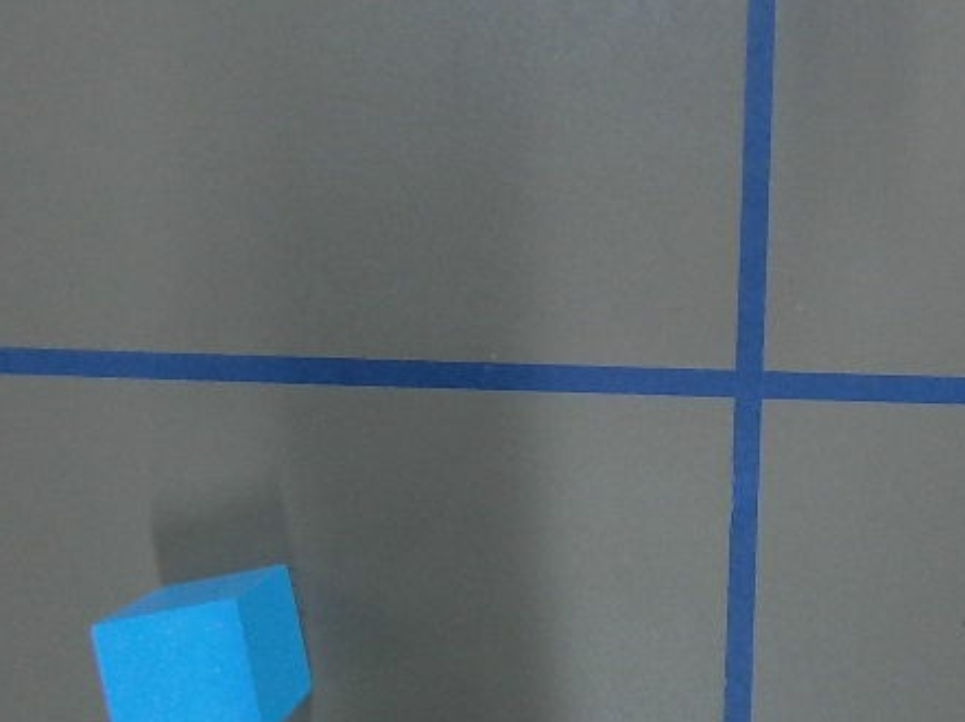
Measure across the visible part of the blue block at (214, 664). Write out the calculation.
Real span ≈ 6.7 cm
Edges: (104, 686), (303, 647)
Span in pixels = √((303 − 104)² + (686 − 647)²) = 203 px
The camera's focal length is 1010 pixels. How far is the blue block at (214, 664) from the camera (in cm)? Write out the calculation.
Distance from the camera = focal length × real span / span in pixels = 1010 × 6.7 / 203 = 33.3 cm
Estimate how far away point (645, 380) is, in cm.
37.0
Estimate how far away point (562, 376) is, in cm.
37.1
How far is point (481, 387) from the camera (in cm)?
37.2
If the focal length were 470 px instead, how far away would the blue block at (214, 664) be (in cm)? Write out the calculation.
Distance from the camera = focal length × real span / span in pixels = 470 × 6.7 / 203 = 15.5 cm
